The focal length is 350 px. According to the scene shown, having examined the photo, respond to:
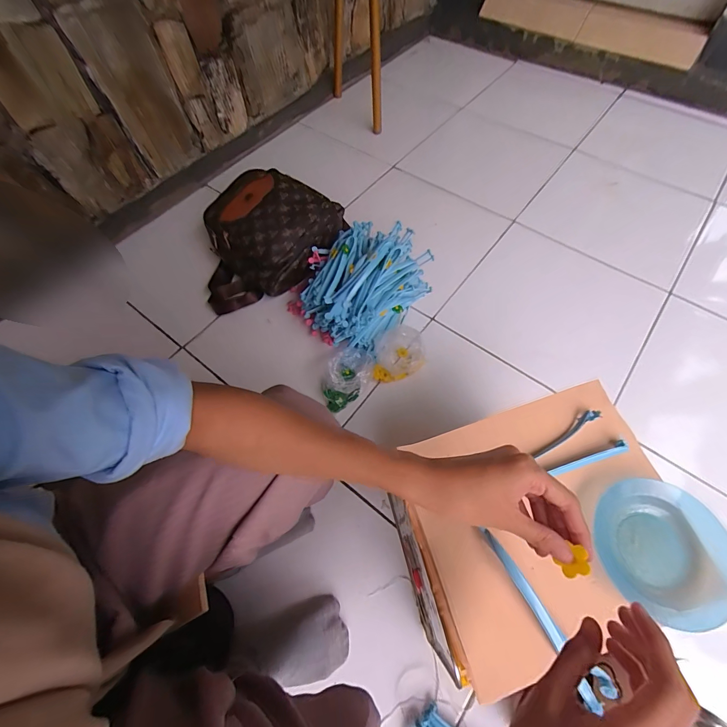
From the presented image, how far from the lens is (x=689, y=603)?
0.328m

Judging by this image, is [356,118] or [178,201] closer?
[178,201]

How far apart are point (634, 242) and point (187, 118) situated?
131.2 centimetres

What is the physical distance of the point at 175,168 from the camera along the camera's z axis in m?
0.938

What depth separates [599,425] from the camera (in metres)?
0.416

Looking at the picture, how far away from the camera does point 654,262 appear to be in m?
1.078

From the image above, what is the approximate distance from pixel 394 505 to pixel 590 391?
14.01 inches

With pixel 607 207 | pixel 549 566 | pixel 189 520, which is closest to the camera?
pixel 189 520

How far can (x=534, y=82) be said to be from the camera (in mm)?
1146

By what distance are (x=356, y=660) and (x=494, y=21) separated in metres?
1.830

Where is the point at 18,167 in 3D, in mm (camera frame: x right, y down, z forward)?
(-675, -384, 688)

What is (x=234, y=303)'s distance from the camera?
2.510ft

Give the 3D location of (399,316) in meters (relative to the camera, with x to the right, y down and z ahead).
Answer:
(0.076, -0.101, 0.749)

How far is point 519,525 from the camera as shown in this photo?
0.821 ft

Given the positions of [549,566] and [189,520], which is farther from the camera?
[549,566]

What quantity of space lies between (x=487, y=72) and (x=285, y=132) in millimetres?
723

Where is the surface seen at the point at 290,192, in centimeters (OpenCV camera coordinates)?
(-15.5, -36.3, 74.6)

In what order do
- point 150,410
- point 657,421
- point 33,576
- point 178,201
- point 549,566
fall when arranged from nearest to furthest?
point 33,576
point 150,410
point 549,566
point 657,421
point 178,201

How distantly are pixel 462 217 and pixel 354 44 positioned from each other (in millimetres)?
722

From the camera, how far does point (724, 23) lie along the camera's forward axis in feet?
3.208

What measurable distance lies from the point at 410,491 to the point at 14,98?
986 mm

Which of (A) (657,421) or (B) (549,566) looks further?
(A) (657,421)

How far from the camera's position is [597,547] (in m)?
0.370
